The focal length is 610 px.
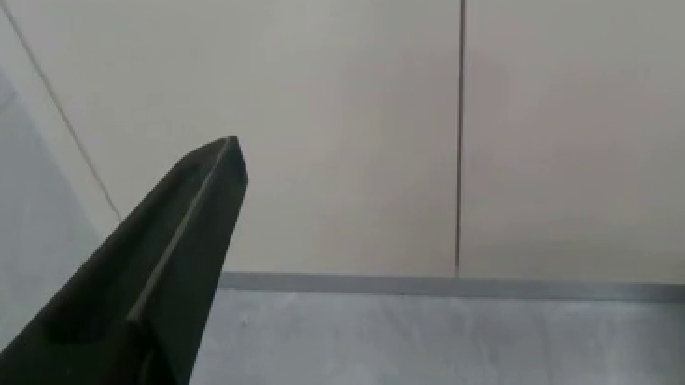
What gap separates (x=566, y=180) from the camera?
609mm

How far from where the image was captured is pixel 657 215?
626 millimetres

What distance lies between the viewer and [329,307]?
905 mm

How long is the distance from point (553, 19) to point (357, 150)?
0.236 metres

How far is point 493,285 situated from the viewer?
85.7cm

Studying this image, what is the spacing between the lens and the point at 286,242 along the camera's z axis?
2.476 ft

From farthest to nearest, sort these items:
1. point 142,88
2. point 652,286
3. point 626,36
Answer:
point 652,286 > point 142,88 > point 626,36

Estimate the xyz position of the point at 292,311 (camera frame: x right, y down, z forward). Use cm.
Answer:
(-7.1, 17.3, 90.8)

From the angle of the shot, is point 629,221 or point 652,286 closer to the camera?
point 629,221

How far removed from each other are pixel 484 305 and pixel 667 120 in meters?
0.419

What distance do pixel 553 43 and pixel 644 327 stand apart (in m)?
0.505

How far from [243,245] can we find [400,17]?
38.1cm

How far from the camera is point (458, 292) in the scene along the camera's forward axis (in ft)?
2.880

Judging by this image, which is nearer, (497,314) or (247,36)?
(247,36)

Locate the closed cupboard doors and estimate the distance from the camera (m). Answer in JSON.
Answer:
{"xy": [463, 43], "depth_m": 0.514}

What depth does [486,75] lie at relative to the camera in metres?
0.532

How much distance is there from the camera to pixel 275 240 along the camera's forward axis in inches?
29.71

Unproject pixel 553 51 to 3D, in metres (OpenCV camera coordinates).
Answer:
(0.182, -0.122, 0.503)
